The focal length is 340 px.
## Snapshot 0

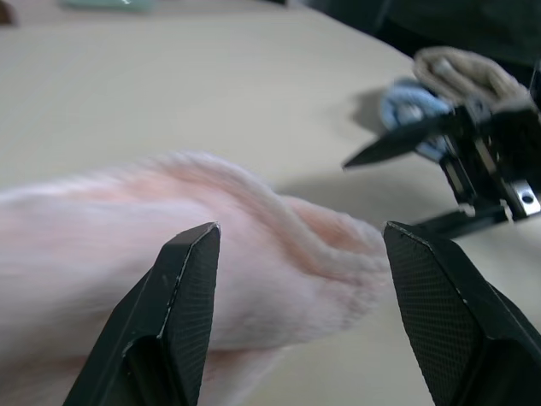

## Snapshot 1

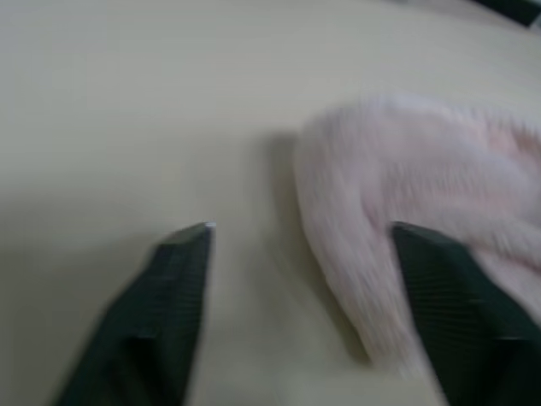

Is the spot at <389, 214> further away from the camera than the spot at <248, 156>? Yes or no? no
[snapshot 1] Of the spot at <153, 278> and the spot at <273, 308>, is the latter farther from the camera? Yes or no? yes
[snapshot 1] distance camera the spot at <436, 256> 7.9cm
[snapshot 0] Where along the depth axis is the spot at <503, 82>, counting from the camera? 34.5cm
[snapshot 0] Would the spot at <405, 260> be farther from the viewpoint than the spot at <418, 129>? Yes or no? no
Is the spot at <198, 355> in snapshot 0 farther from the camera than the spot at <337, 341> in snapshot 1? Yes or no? no
